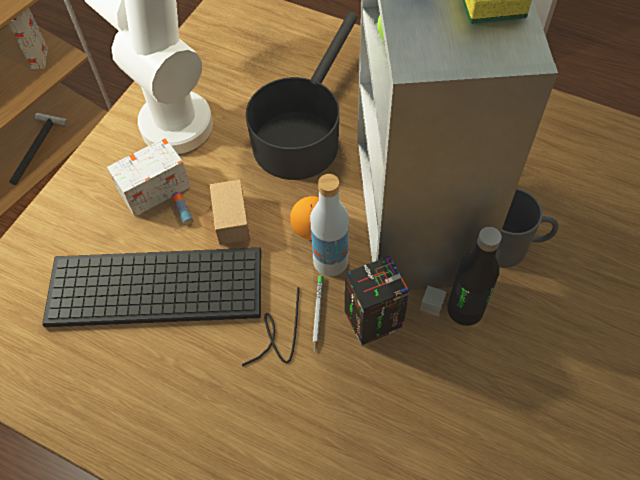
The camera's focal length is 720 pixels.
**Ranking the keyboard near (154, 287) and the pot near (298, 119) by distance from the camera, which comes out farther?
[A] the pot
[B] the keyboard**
[A]

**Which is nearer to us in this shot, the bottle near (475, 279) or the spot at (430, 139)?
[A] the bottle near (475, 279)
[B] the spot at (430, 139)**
[B]

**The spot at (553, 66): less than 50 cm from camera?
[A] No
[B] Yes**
[A]

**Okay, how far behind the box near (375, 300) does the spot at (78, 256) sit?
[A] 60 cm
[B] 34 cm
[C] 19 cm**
[C]

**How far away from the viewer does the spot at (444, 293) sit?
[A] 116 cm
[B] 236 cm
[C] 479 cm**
[A]

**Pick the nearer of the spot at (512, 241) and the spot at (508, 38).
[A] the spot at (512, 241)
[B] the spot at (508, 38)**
[B]

